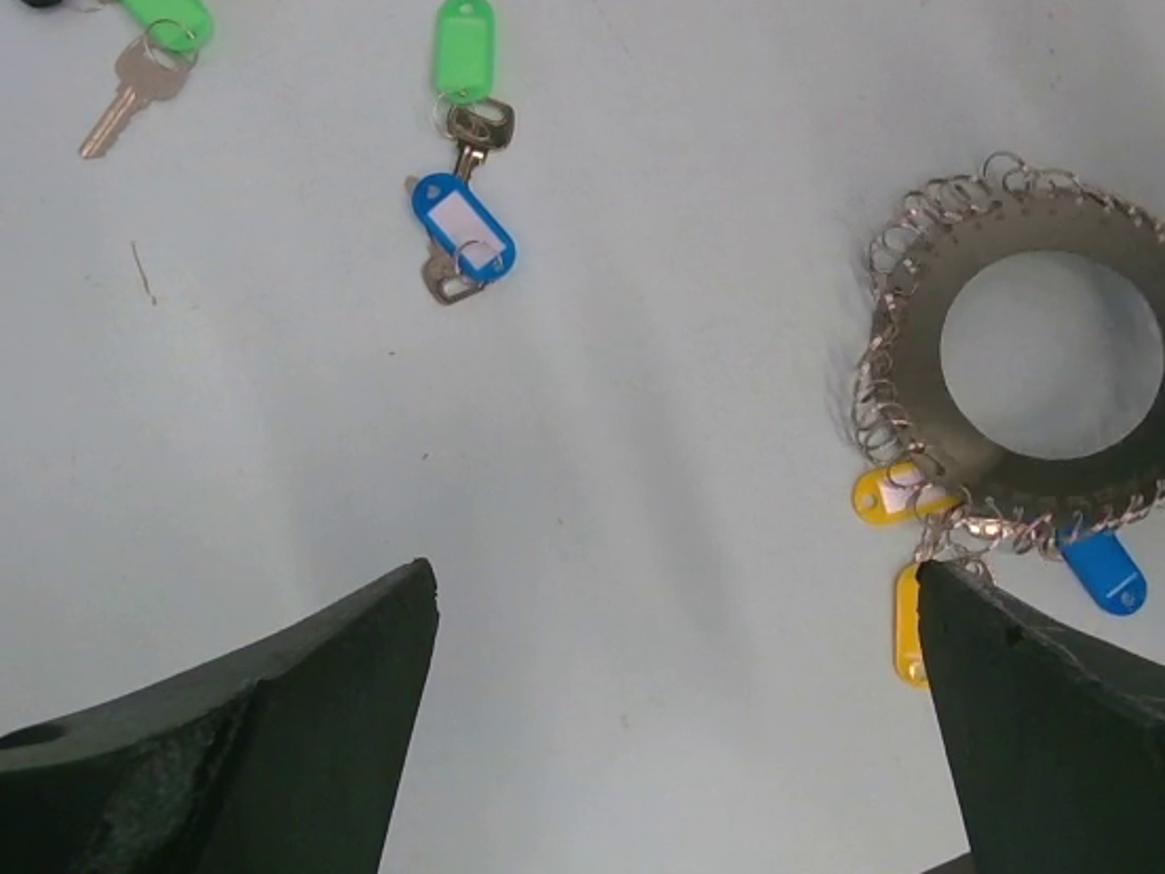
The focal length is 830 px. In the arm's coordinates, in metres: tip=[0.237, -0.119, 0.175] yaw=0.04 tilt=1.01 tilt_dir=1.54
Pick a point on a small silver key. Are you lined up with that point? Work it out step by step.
Small silver key: pixel (148, 83)
Going straight down, the gripper lands at: (629, 589)
Error right in the image ≈ -0.184 m
Error up in the image ≈ 0.190 m
Image right, in the arm's axes = (cos(yaw), sin(yaw)) = (cos(0.04), sin(0.04)) = (0.999, 0.040)
Image up, in the arm's axes = (-sin(yaw), cos(yaw)) = (-0.040, 0.999)
Move = error right * image right + error up * image up = -0.184 * (0.999, 0.040) + 0.190 * (-0.040, 0.999) = (-0.191, 0.182) m
Target = tip + move = (0.237, -0.119) + (-0.191, 0.182) = (0.046, 0.063) m
Distance to move = sqrt((-0.191)^2 + 0.182^2) = 0.264 m
Lined up (within 0.02 m)? 0.264 >= 0.02, so no
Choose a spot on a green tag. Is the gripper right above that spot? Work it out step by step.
Green tag: pixel (467, 26)
Going straight down, the gripper lands at: (629, 589)
Error right in the image ≈ -0.065 m
Error up in the image ≈ 0.220 m
Image right, in the arm's axes = (cos(yaw), sin(yaw)) = (cos(0.04), sin(0.04)) = (0.999, 0.040)
Image up, in the arm's axes = (-sin(yaw), cos(yaw)) = (-0.040, 0.999)
Move = error right * image right + error up * image up = -0.065 * (0.999, 0.040) + 0.220 * (-0.040, 0.999) = (-0.074, 0.217) m
Target = tip + move = (0.237, -0.119) + (-0.074, 0.217) = (0.163, 0.098) m
Distance to move = sqrt((-0.074)^2 + 0.217^2) = 0.229 m
Lined up (within 0.02 m)? 0.229 >= 0.02, so no
